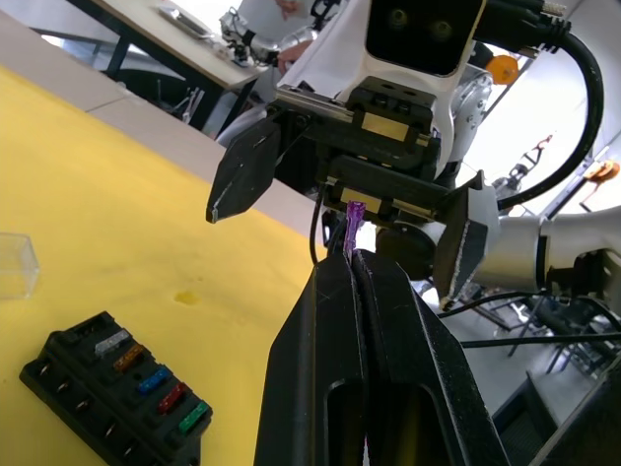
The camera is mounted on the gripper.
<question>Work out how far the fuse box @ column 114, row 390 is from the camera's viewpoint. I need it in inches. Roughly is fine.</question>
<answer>8 in</answer>
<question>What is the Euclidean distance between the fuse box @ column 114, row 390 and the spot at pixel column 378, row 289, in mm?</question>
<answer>174 mm</answer>
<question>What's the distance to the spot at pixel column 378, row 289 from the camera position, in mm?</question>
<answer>74 mm</answer>
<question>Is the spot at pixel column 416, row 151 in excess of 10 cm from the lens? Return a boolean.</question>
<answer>True</answer>
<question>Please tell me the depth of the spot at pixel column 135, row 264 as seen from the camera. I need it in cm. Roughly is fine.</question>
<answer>31 cm</answer>
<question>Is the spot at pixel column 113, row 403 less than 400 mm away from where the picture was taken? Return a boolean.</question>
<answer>True</answer>
